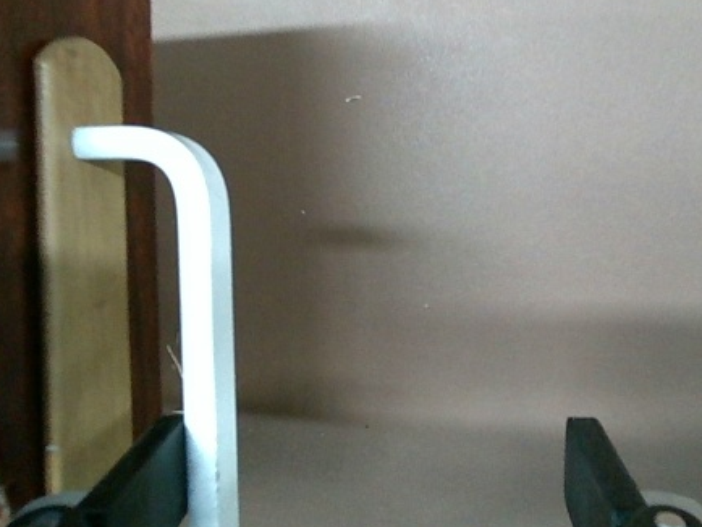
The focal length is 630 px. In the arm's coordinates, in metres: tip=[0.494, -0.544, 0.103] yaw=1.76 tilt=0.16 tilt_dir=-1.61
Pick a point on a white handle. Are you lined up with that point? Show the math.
White handle: at (188, 167)
Going straight down, the gripper lands at: (440, 323)
Offset right in the image ≈ -0.037 m
Offset up in the image ≈ 0.070 m
Image right, in the arm's axes = (cos(yaw), sin(yaw)) = (cos(1.76), sin(1.76)) = (-0.188, 0.982)
Image up, in the arm's axes = (-sin(yaw), cos(yaw)) = (-0.982, -0.188)
Move = offset right × image right + offset up × image up = -0.037 × (-0.188, 0.982) + 0.070 × (-0.982, -0.188) = (-0.062, -0.049) m
New position = tip + move = (0.494, -0.544) + (-0.062, -0.049) = (0.432, -0.593) m
Distance to move = √((-0.062)² + (-0.049)²) = 0.079 m
Lined up (within 0.02 m)? 0.079 ≥ 0.02, so no
